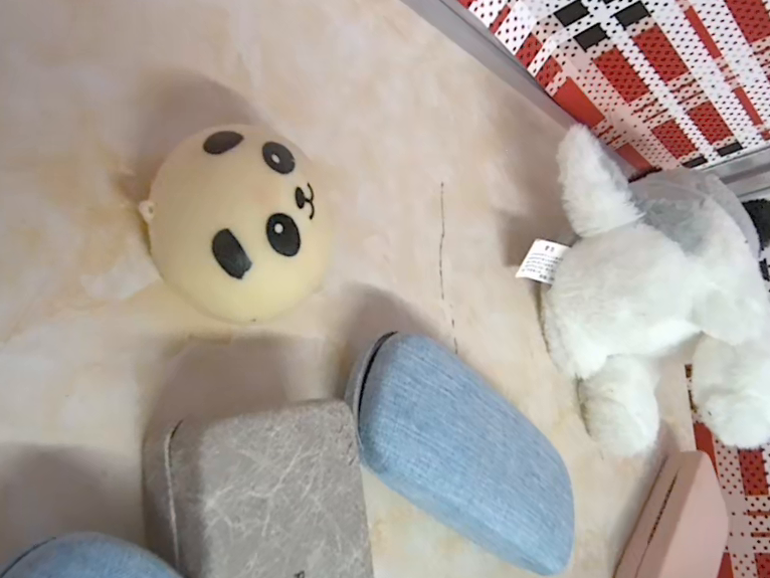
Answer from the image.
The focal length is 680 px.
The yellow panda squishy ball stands 1.8 in high.
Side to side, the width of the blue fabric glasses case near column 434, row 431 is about 2.5 in.
